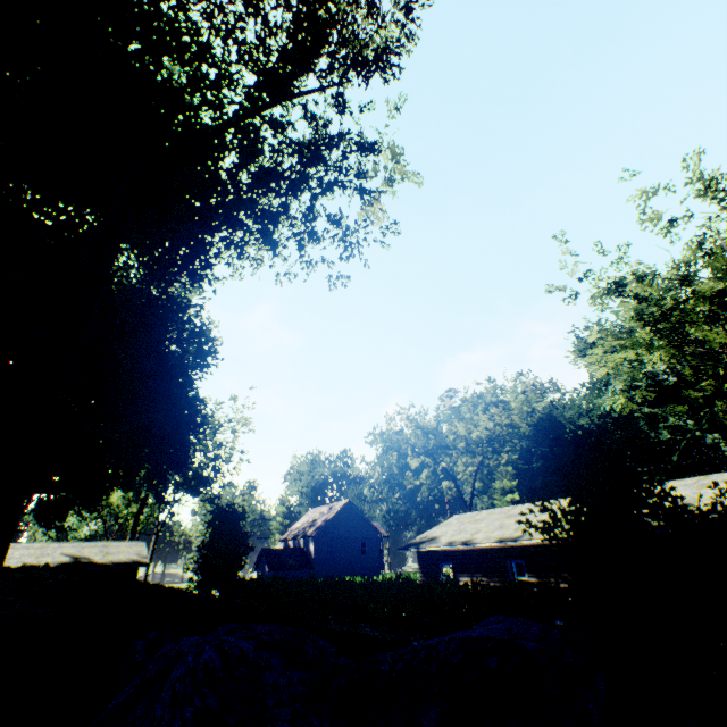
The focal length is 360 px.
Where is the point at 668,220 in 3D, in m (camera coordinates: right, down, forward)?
(17.80, -8.32, 21.22)

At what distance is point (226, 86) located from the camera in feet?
39.5

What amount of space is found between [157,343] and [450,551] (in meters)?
22.4

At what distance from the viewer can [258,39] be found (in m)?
9.34

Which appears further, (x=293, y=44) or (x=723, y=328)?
(x=723, y=328)

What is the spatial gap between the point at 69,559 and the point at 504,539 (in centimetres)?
3469

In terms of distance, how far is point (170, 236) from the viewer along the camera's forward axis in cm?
1978

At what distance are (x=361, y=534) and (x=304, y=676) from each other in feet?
162

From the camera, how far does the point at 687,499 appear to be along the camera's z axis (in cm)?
1543

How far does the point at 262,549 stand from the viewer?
43.8 metres

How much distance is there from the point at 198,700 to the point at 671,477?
2521 inches

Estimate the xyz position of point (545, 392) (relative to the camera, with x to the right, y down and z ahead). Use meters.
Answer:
(34.01, 5.40, 67.81)

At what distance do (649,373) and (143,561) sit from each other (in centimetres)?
6164

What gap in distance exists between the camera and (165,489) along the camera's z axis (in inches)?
1286

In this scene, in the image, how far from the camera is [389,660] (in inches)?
157

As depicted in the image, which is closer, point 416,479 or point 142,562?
point 142,562

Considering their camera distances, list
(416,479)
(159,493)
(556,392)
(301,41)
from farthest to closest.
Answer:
(556,392) > (416,479) > (159,493) > (301,41)

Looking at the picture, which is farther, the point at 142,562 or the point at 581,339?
the point at 581,339

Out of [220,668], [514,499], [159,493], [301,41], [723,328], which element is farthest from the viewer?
[514,499]

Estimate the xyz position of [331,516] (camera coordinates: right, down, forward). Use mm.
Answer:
(-4233, 19978, 47531)

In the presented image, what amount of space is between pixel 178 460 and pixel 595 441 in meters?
35.1

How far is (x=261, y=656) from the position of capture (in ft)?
12.6

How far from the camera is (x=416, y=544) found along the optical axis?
24.0 metres
